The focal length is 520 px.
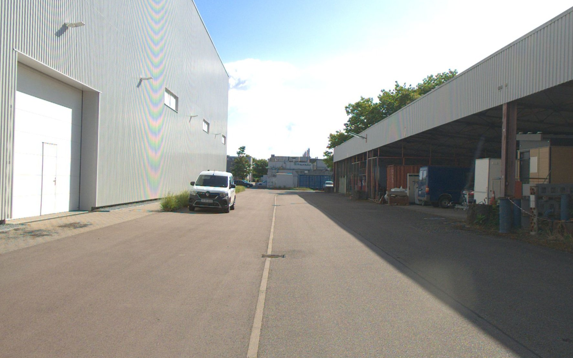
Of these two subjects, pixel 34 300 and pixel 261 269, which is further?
pixel 261 269

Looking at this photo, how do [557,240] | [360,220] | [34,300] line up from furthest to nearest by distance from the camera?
1. [360,220]
2. [557,240]
3. [34,300]

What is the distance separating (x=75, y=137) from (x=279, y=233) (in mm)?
9072

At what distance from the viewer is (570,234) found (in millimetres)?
12745

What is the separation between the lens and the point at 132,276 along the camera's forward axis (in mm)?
8111

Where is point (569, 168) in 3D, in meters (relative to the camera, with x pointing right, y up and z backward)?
(9.75, 0.35, -17.84)

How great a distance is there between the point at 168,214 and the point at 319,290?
1407 cm

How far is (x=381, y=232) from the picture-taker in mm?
15564

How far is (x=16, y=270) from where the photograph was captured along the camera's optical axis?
26.7 ft

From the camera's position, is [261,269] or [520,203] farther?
[520,203]

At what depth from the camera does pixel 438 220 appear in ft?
66.6

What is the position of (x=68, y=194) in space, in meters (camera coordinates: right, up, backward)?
(-7.94, -0.54, -19.18)

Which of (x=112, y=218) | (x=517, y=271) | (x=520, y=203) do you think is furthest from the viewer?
(x=112, y=218)

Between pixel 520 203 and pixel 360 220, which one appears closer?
pixel 520 203

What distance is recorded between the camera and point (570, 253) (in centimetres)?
1086

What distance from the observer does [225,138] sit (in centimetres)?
6832

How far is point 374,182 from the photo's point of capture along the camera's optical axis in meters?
40.5

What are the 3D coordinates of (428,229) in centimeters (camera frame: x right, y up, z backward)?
(448, -152, -1645)

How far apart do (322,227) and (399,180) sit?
68.0ft

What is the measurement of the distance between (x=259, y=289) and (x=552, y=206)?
12.1 m

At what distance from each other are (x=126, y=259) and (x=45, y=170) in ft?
30.4

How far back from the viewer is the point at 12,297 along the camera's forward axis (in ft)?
20.8

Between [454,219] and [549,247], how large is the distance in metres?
8.25
